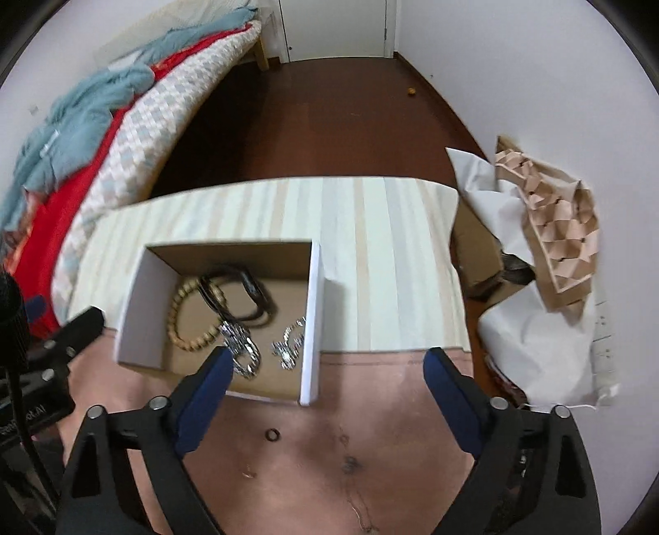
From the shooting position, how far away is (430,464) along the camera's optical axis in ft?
0.579

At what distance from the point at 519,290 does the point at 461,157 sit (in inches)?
17.82

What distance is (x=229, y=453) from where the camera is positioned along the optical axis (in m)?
0.190

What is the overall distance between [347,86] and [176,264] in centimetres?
154.9

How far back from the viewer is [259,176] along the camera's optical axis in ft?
3.026

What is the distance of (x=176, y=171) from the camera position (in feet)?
3.260

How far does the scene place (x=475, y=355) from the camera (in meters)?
0.608

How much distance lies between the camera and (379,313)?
23.8cm

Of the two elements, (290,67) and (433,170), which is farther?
(290,67)

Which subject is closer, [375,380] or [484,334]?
[375,380]

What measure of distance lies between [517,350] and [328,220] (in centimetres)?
54.1

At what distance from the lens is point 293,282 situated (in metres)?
0.254

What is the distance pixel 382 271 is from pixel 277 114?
126.3cm

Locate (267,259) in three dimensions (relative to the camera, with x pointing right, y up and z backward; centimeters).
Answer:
(-5.3, 1.8, -22.0)

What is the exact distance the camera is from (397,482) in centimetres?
17.2

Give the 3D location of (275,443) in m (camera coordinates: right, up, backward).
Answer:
(-0.048, -0.150, -0.195)

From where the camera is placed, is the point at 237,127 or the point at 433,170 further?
the point at 237,127

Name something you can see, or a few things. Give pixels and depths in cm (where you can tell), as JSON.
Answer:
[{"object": "small dark ring", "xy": [272, 434]}, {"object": "open cardboard box", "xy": [311, 313], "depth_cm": 17.0}, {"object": "black band", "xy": [247, 296]}, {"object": "pink cloth", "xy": [371, 411], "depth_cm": 20.3}, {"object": "beige bead bracelet", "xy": [185, 329]}]
